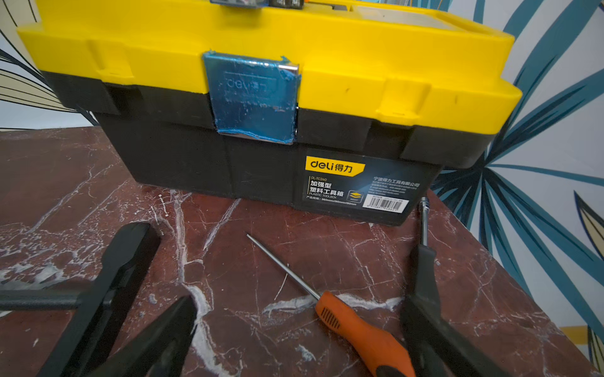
Check which is nearer my gripper tips — the dark-handled driver at pixel (424, 261) or the orange-handled screwdriver at pixel (353, 330).
1) the orange-handled screwdriver 2) the dark-handled driver
1

